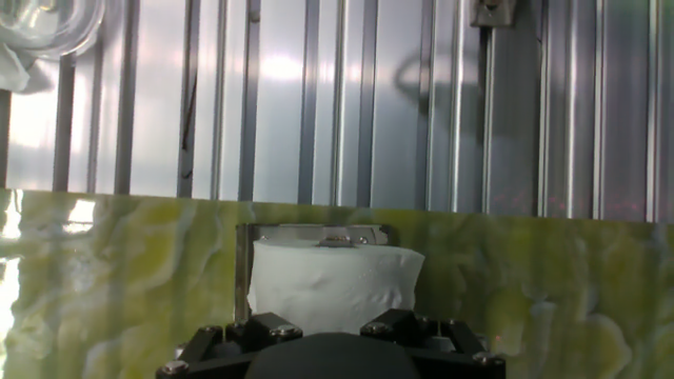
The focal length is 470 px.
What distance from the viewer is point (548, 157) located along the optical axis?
0.330m

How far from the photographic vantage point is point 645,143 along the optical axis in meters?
0.333

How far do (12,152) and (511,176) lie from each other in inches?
13.03

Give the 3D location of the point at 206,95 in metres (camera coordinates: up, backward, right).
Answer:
(0.060, -0.319, -0.089)

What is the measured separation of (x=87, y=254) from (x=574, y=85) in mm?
345

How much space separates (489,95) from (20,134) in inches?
12.30

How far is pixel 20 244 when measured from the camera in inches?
12.05

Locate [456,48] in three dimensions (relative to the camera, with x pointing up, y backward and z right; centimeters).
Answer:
(9.4, -32.9, 8.0)

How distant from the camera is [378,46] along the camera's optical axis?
0.326m

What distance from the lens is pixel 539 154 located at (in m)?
0.329

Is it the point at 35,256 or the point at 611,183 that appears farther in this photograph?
the point at 611,183

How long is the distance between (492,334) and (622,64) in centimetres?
20.8

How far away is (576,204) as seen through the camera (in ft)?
1.080

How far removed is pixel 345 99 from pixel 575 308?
211 mm

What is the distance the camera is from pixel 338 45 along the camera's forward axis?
325 mm

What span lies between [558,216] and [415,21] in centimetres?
16.6

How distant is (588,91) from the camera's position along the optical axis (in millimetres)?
333

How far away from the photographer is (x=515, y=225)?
1.063ft

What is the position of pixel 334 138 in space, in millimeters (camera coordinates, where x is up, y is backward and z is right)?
(32, -323, -4)
